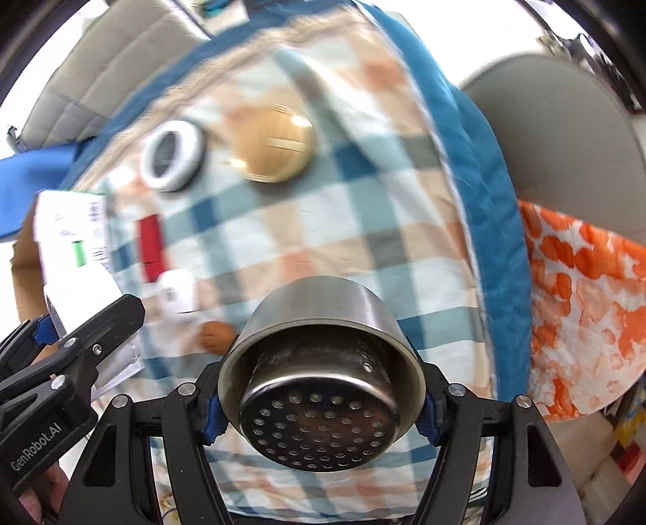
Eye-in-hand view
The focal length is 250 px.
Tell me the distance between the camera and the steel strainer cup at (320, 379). 64 mm
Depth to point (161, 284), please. 236 mm
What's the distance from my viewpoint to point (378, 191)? 185 mm
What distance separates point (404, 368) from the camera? 86 mm
